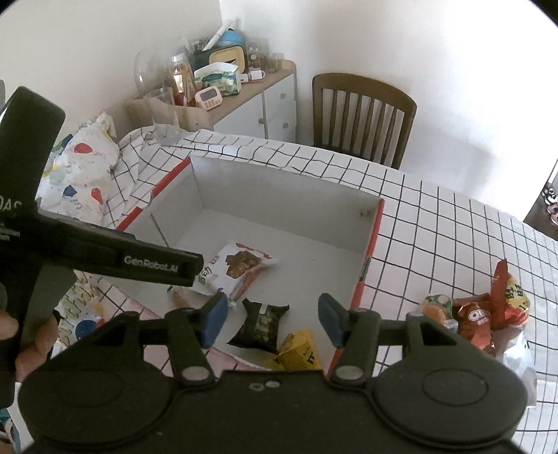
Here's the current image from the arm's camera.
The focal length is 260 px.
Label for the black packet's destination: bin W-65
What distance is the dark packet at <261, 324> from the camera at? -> Around 257 mm.
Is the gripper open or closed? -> The gripper is open.
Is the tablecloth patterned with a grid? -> Yes, it is.
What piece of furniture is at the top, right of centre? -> Chair
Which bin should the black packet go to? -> Bin W-65
